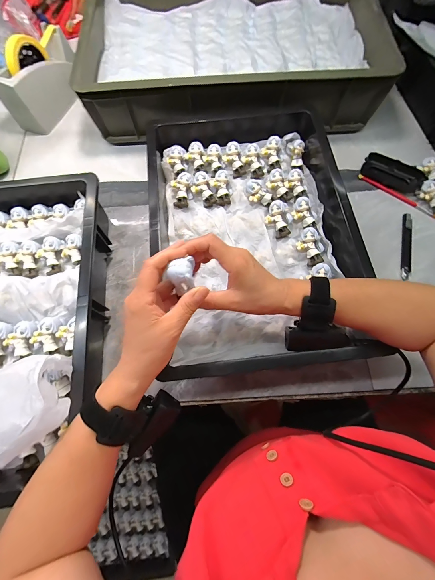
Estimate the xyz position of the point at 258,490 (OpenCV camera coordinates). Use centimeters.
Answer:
(3.7, 18.3, 23.1)

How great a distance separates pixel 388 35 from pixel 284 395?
624mm

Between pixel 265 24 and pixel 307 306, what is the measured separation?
0.645m

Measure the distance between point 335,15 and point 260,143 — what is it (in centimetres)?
34.3

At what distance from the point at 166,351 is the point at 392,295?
24.8cm

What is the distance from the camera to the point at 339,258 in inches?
15.77

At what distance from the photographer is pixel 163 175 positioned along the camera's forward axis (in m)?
0.459

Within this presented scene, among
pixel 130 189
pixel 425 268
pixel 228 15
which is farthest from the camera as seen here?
pixel 228 15

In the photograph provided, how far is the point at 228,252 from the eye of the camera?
0.263 m

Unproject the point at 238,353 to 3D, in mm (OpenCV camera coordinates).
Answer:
(30, 90, 358)

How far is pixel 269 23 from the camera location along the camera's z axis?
0.544 meters

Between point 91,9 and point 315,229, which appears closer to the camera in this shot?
point 315,229

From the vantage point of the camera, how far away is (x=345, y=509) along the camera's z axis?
19.5cm

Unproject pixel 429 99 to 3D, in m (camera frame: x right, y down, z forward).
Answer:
(0.360, -0.324, 0.430)

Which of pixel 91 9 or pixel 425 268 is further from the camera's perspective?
pixel 91 9

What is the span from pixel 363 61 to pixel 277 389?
0.619m

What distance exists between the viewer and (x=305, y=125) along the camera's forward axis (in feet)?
1.492

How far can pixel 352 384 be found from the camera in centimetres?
37.3

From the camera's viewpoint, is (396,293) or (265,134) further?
(265,134)

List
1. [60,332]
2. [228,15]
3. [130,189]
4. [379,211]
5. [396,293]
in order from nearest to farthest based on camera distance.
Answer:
[396,293] < [60,332] < [379,211] < [130,189] < [228,15]

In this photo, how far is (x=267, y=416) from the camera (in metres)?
0.770

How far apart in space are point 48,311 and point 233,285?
277 mm

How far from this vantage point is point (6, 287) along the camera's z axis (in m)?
0.356
